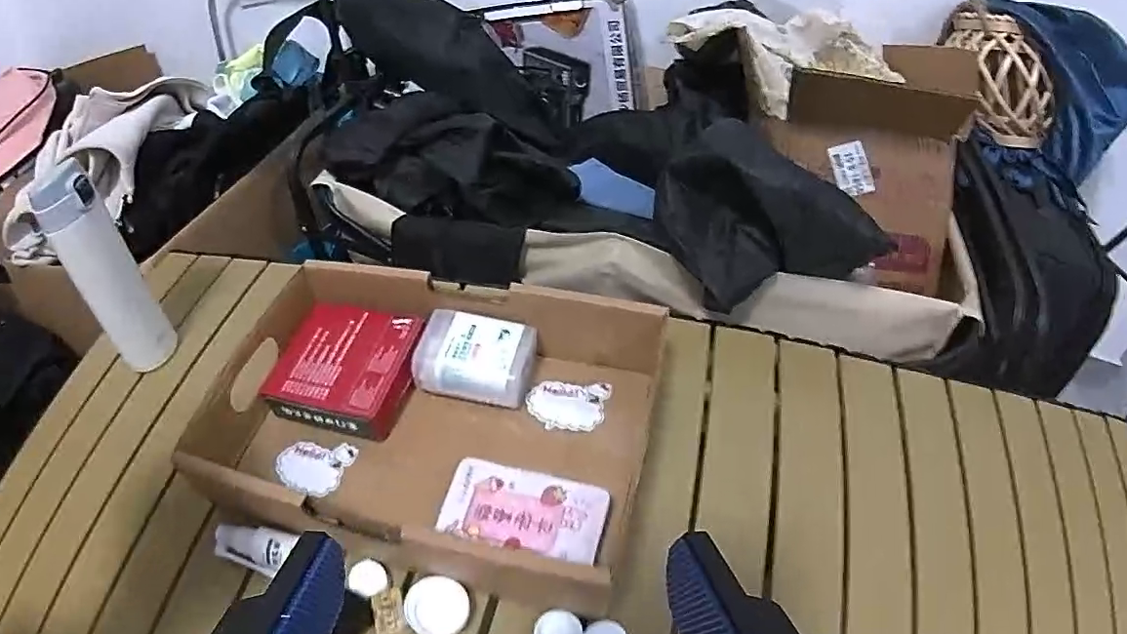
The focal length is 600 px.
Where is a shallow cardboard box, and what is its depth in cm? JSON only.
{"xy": [642, 346], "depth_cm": 44.8}
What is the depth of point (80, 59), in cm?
104.2
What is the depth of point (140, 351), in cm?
50.8
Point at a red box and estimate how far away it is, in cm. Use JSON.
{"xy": [342, 357], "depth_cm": 45.8}
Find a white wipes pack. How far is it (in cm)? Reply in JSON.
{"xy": [476, 357], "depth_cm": 43.7}
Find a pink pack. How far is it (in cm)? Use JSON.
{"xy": [524, 510], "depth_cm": 38.2}
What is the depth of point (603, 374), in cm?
47.1
